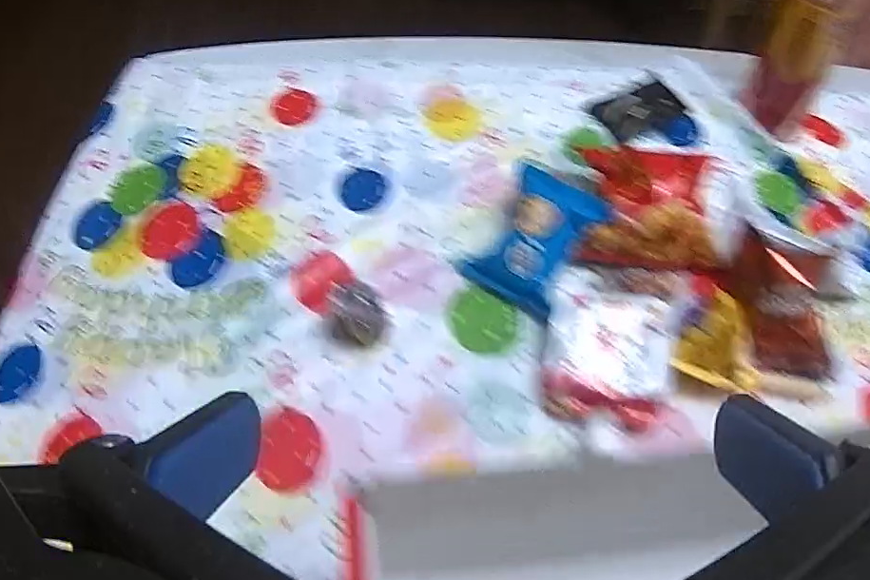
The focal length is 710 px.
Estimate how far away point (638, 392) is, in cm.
38.3
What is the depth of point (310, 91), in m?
0.570
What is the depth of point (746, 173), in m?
0.562
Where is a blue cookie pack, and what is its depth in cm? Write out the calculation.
Location: (551, 210)
Edge pixels: (500, 297), (569, 183)
Size in pixels = √((569 − 500)² + (297 − 183)²) = 133 px
Actual size ≈ 8.4 cm
Distance = focal length × actual size ÷ size in pixels = 710 × 8.4 ÷ 133 = 44.8 cm
